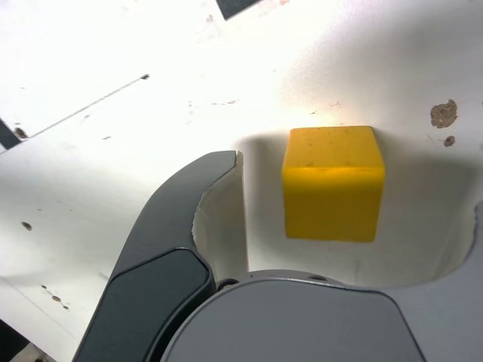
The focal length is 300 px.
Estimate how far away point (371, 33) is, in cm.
12.2
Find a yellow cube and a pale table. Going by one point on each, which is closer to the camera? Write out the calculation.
Yellow cube: at (332, 185), depth ≈ 10.6 cm
Pale table: at (82, 203), depth ≈ 22.6 cm
Comparison: 10.6 < 22.6
Closer to the camera: yellow cube
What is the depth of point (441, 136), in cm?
13.8
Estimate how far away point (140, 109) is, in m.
0.168
